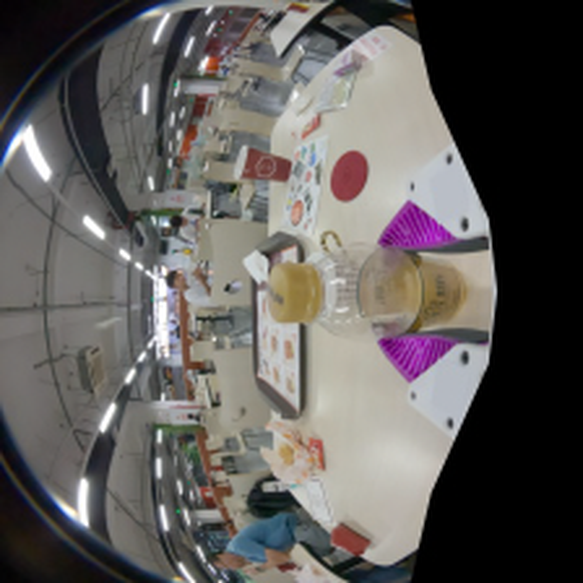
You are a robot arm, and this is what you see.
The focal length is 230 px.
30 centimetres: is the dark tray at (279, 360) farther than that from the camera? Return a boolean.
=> true
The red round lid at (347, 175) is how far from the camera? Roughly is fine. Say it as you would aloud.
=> thirty-three centimetres
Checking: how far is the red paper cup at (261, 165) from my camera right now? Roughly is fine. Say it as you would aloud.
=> forty-six centimetres
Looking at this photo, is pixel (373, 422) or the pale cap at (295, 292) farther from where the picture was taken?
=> pixel (373, 422)
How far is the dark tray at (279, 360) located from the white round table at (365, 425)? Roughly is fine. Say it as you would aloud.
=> thirty centimetres
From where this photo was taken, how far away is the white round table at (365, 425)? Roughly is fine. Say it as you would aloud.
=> twenty-eight centimetres
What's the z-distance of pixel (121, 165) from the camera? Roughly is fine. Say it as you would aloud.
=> three hundred ninety centimetres
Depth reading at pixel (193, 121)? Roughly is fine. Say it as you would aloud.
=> five hundred sixty-eight centimetres
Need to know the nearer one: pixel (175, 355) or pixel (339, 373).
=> pixel (339, 373)
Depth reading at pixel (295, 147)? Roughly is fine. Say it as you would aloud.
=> forty-eight centimetres
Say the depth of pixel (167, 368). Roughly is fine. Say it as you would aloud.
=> six hundred forty-one centimetres
